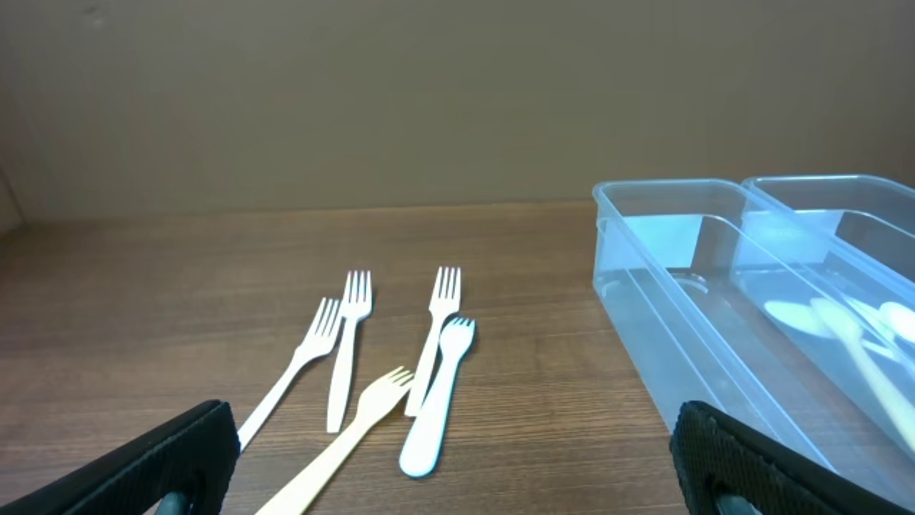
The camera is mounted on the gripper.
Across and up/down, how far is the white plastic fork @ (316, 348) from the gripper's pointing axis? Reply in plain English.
To center the white plastic fork @ (316, 348) on the tool axis, the gripper moves 4.5 inches left and 6.2 inches down.

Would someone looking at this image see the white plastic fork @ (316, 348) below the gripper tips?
No.

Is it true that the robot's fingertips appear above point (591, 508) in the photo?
Yes.

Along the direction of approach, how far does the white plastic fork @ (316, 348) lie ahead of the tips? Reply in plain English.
The remaining forward travel before the fingers are even with the white plastic fork @ (316, 348) is 9.2 inches.

